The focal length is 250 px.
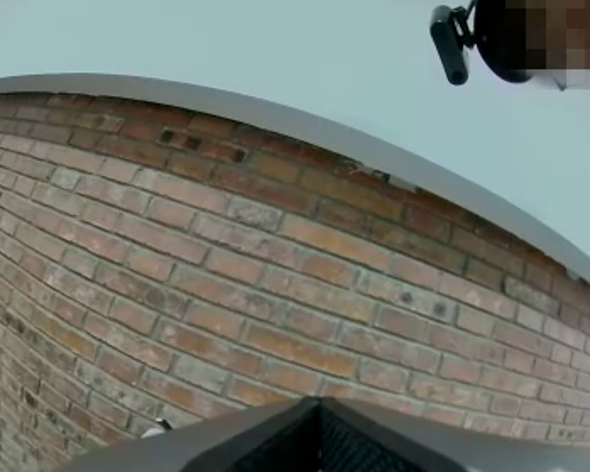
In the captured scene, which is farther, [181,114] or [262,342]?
[181,114]

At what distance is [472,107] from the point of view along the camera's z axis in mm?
437

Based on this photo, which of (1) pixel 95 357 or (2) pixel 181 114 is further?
(2) pixel 181 114

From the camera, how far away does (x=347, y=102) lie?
43.3cm

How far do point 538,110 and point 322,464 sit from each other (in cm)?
79.6

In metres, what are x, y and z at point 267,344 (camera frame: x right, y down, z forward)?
(-0.056, 0.209, 0.470)

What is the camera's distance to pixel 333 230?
52.5 centimetres

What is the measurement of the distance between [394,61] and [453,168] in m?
0.252

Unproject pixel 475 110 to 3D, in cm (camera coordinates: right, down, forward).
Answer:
(35.7, -27.1, 43.6)

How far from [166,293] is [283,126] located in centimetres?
40.7

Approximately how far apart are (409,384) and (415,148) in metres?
0.469

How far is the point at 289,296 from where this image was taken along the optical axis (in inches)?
19.41

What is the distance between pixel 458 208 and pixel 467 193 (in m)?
0.108

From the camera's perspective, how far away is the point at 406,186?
54.7 cm

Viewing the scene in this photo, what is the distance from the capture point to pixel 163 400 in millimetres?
441

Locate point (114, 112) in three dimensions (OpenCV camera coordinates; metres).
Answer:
(-0.483, -0.343, 0.606)

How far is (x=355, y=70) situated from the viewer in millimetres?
450

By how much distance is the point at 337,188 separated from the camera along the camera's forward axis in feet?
1.793

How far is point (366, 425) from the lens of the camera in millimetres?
69

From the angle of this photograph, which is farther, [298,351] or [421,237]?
[421,237]

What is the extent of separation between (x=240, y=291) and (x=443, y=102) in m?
0.548
